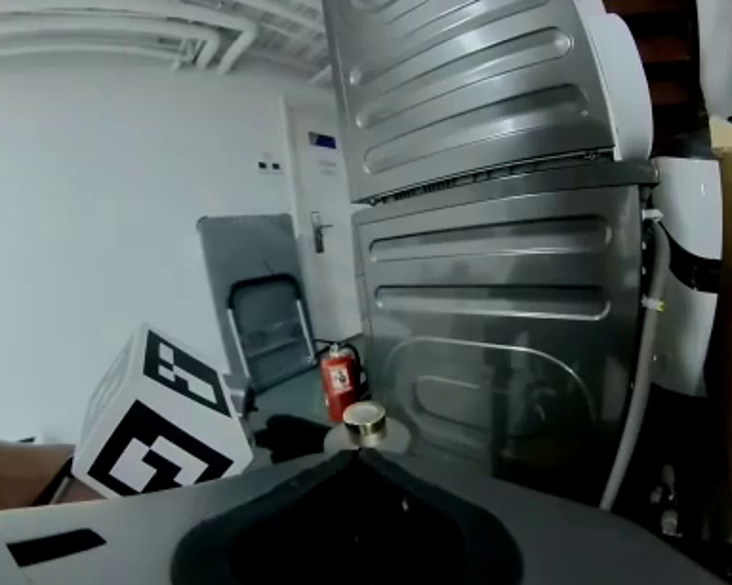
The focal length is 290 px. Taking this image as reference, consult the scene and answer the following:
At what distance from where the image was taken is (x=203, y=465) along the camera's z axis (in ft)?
0.323

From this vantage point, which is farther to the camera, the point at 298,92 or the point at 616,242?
the point at 298,92

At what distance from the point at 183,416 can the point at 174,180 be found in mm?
1889

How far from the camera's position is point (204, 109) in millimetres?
1582

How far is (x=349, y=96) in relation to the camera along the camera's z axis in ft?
1.700

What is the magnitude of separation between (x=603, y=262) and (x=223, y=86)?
2.328 metres

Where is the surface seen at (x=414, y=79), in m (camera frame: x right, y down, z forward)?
(0.085, -0.365, 0.431)

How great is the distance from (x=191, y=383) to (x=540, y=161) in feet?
1.479

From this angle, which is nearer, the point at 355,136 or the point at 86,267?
the point at 355,136

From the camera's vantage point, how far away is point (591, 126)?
0.288 meters

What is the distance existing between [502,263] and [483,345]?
13.6 cm

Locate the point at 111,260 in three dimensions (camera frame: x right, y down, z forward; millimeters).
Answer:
(-1355, -193, 1228)

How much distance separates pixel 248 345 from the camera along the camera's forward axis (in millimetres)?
1640

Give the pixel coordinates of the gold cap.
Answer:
(365, 425)

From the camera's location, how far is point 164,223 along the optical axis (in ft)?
4.732

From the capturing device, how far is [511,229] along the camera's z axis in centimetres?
38.9

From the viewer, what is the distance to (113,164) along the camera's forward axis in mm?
1214

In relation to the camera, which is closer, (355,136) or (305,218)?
(355,136)
